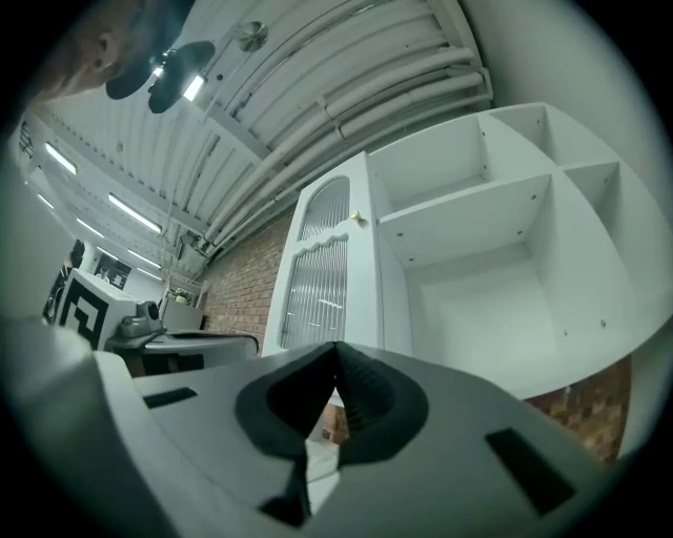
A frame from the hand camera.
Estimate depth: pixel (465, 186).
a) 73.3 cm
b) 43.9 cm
b) 43.9 cm
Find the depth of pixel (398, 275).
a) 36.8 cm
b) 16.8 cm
a) 36.8 cm
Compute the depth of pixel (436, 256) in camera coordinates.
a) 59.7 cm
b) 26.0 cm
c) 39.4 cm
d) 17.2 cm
c) 39.4 cm
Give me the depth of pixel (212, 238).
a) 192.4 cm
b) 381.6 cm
a) 192.4 cm
